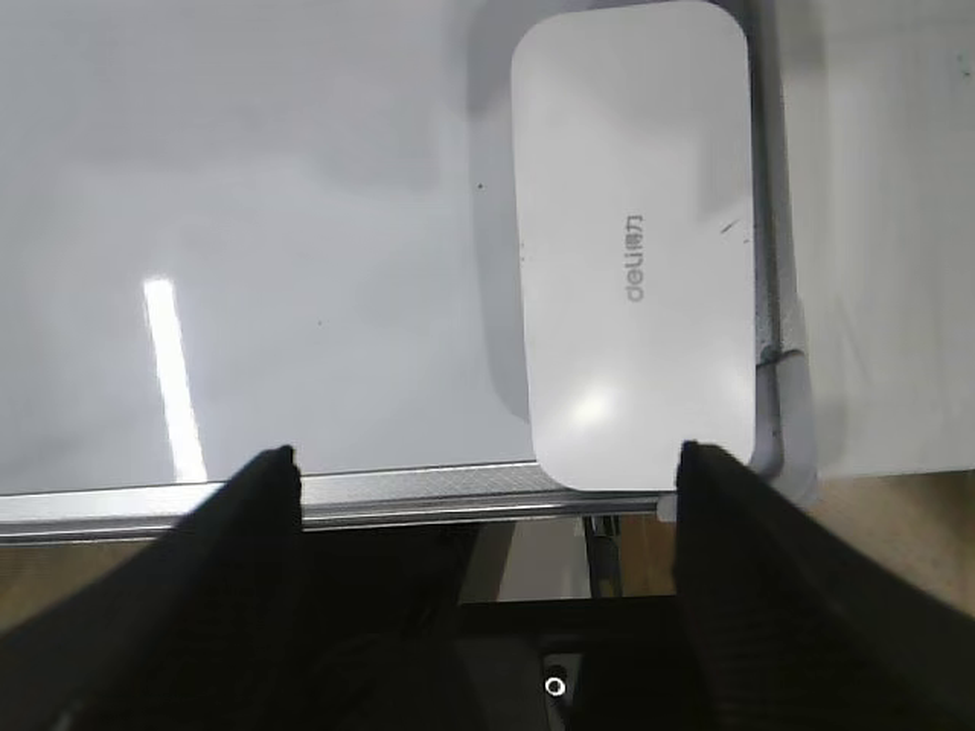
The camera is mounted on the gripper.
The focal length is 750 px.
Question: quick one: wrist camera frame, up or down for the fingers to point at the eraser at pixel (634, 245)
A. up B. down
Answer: A

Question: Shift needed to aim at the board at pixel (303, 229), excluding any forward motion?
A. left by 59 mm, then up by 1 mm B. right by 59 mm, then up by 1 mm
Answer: A

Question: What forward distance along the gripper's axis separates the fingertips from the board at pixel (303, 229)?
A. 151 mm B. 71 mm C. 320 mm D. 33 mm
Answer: A

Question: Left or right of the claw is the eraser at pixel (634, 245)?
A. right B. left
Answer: A

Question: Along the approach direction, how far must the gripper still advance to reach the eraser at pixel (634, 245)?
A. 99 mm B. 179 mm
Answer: A

